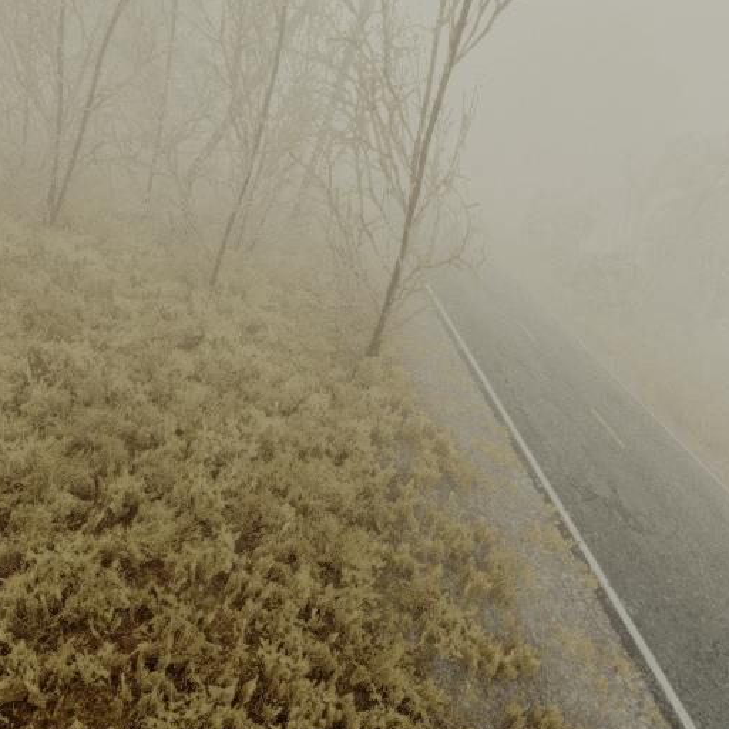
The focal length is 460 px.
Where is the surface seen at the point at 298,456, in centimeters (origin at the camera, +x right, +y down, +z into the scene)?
(-104, 143, 735)

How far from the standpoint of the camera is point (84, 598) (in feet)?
15.8

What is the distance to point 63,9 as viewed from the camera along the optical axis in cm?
787

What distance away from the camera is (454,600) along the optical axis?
21.4 feet

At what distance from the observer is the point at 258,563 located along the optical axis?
5.81m

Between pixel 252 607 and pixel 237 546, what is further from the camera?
pixel 237 546

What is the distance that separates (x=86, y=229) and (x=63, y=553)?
7.46 meters

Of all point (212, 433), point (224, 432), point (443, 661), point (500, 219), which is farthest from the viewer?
point (500, 219)

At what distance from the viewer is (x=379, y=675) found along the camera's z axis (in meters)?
5.36

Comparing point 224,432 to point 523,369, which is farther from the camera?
point 523,369

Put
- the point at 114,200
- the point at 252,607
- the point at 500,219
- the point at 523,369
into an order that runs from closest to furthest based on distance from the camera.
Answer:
the point at 252,607 → the point at 114,200 → the point at 523,369 → the point at 500,219

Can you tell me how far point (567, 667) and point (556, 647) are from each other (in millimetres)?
250

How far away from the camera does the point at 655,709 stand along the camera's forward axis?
20.5 feet

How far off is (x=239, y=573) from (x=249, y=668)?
3.06ft

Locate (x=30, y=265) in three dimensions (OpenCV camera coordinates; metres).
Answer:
(-6.23, -1.87, 8.64)

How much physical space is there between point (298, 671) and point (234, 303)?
283 inches

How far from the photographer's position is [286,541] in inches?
233

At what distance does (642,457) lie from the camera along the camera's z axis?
1185 centimetres

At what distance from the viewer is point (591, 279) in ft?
78.0

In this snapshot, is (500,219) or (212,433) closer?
(212,433)
